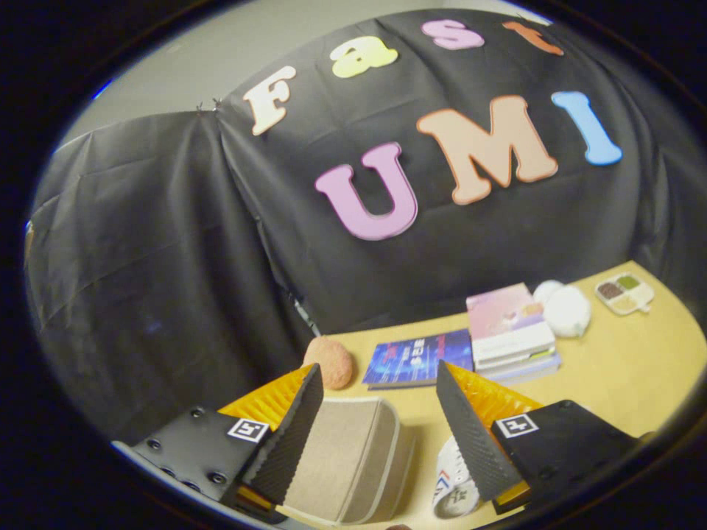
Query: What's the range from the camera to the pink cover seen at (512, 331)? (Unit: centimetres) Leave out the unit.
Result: 38.3
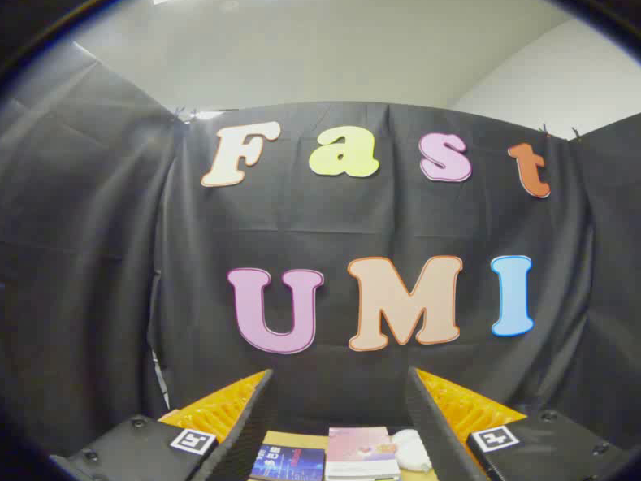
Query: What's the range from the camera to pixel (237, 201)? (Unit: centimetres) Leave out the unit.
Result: 95.6
